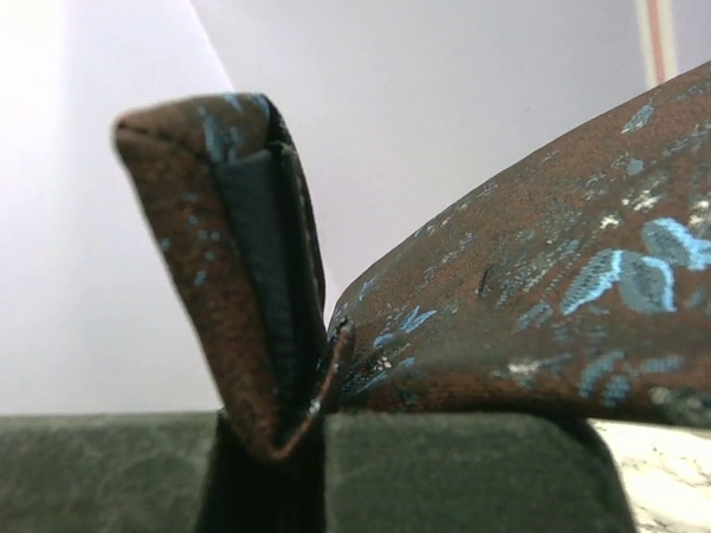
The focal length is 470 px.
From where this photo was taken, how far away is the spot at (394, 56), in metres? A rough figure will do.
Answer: Close to 0.68 m.
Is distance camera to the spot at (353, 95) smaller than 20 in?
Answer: no
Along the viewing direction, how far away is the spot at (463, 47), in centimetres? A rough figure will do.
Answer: The depth is 63 cm.
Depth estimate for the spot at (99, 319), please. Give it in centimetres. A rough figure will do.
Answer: 77 cm from the camera.
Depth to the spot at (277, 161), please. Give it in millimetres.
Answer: Roughly 61 mm.
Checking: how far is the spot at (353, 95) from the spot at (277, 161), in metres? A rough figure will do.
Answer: Roughly 0.75 m in a straight line.
